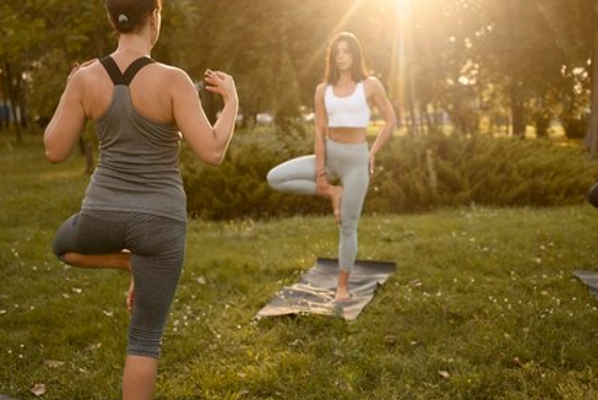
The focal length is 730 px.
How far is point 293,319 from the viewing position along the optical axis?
6.97 metres

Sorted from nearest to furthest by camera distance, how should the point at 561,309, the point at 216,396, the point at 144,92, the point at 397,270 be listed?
the point at 144,92 → the point at 216,396 → the point at 561,309 → the point at 397,270

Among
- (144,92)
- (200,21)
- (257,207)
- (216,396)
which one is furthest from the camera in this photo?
(200,21)

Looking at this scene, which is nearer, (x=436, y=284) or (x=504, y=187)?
(x=436, y=284)

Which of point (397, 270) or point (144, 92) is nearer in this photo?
point (144, 92)

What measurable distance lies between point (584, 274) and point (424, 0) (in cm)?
2193

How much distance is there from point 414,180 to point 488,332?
7.84 metres

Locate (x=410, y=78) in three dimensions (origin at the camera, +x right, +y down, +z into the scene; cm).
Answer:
(430, -465, 2817)

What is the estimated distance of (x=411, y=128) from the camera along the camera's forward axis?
60.5 ft

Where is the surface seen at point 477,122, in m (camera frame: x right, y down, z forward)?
(6.38, -2.77, 26.04)

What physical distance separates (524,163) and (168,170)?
12.1 metres

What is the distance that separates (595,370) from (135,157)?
153 inches

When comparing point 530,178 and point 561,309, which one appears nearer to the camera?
point 561,309

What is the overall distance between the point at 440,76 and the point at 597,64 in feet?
22.1

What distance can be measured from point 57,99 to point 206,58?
25.3 ft

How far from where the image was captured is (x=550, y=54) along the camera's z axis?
30.6m

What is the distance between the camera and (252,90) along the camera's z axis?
26.3m

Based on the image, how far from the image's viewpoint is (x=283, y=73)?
80.3 feet

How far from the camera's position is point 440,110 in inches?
1305

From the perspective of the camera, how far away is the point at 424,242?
33.4 feet

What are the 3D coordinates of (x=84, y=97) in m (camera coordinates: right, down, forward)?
(-1.06, -0.51, 3.69)

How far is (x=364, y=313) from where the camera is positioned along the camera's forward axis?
7.14m

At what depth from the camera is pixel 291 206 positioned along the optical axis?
1403 cm
